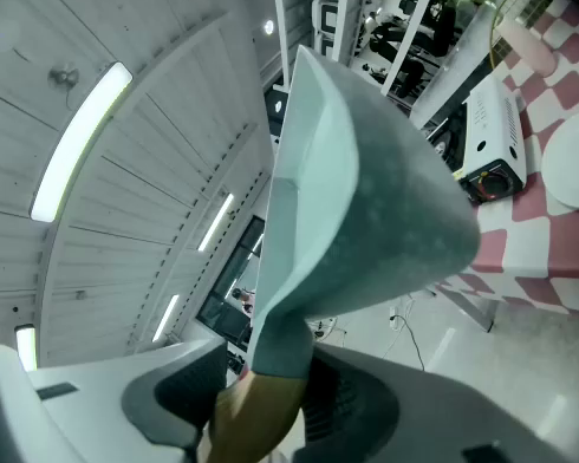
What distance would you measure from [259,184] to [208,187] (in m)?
2.29

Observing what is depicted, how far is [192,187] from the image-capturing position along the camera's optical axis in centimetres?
253.3

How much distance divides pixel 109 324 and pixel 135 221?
5.594 ft

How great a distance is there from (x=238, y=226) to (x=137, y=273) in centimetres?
322.4

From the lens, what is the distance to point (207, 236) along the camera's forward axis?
10.584 feet

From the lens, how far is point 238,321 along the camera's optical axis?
4.46 metres

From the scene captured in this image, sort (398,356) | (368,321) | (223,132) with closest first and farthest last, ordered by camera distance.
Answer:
(398,356) < (368,321) < (223,132)

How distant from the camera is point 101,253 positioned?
1.34 metres

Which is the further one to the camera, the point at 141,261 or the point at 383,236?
the point at 141,261

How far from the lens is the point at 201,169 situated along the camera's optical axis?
2.56 metres

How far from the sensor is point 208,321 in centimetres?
429.5

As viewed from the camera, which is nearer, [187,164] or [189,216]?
[187,164]

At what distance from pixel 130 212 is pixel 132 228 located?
0.24 meters

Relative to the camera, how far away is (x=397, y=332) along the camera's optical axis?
124.3 cm

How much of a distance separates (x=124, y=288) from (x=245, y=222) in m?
3.63

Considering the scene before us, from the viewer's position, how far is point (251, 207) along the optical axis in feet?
17.24

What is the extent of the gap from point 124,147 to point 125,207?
66.1 centimetres

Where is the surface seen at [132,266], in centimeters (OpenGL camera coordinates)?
(-216.3, -42.5, -191.2)

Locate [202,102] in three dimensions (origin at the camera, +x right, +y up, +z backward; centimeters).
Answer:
(-101.3, 165.0, -187.1)

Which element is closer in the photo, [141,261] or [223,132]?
[141,261]

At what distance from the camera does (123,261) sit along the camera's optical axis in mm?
1717

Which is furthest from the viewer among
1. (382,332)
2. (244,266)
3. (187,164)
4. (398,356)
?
(244,266)

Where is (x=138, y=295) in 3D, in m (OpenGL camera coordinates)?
(-2.460, -0.998, -2.209)
